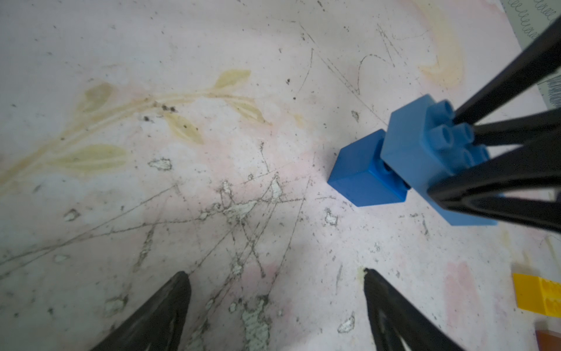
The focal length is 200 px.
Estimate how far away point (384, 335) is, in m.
0.080
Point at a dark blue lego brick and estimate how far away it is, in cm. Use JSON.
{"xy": [369, 184], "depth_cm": 12.1}
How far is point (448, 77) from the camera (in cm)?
25.4
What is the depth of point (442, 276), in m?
0.170
